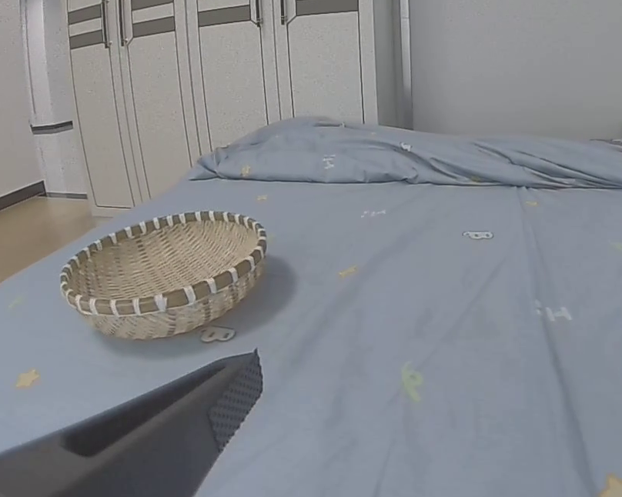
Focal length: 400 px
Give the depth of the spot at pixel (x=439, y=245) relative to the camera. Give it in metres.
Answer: about 0.634 m
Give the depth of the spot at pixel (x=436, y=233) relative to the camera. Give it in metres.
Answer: about 0.675 m
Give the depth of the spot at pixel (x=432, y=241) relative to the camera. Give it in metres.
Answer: about 0.643 m
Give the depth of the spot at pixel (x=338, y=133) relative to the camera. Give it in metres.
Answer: about 1.218 m
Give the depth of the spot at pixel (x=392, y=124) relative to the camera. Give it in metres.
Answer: about 1.701 m
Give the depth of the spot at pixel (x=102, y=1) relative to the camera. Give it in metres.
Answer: about 1.596 m
